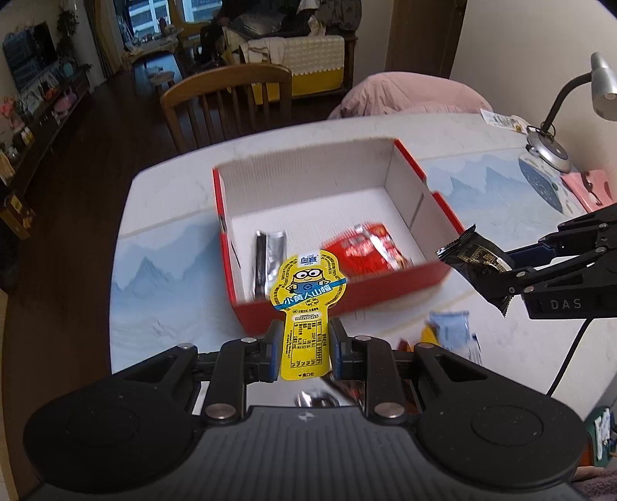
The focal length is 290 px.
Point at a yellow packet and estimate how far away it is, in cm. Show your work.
Position in the image: (307, 308)
Edge pixels: (303, 254), (319, 377)
Span in the image = √((319 - 303)² + (377 - 254)²) = 124 px
Physical span ≈ 6.7 cm
Distance from the camera = focal length · physical span / span in the image = 290 · 6.7 / 124 = 15.7 cm
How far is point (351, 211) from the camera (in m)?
0.47
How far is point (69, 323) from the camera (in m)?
1.10
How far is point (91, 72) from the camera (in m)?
2.65
